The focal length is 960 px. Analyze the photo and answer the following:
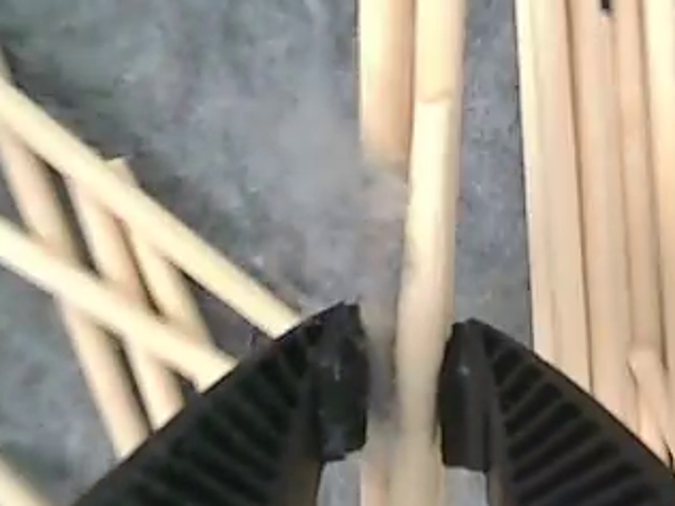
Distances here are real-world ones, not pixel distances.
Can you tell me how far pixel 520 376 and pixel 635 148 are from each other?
5.7 centimetres

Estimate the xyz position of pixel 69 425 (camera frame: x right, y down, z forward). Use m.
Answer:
(-0.047, 0.031, 0.184)

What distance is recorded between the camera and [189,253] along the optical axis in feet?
0.551

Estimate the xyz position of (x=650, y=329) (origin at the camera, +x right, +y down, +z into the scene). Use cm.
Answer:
(5.5, 1.4, 16.6)

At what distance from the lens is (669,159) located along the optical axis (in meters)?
0.154

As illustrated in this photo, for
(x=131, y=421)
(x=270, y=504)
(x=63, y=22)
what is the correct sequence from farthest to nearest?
(x=131, y=421), (x=63, y=22), (x=270, y=504)

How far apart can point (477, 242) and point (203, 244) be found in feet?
0.154

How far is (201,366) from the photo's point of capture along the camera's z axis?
0.568ft

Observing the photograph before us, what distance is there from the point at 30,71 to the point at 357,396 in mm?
80

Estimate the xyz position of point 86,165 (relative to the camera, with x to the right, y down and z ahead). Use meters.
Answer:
(-0.040, -0.014, 0.163)

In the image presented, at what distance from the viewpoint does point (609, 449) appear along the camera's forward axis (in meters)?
0.104

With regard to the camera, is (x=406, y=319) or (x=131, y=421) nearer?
(x=406, y=319)

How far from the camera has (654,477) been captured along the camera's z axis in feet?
0.323

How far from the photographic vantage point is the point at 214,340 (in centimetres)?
17.7

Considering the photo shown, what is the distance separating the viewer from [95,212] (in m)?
0.168

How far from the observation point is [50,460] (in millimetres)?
187

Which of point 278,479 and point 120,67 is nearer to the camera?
point 278,479

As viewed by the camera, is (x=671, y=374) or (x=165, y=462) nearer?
(x=165, y=462)

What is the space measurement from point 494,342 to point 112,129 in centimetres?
7.6

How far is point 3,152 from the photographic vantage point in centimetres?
16.6

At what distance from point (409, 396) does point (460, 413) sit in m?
0.014

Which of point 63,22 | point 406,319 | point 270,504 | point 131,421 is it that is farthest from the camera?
point 131,421

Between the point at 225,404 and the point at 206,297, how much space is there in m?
0.064
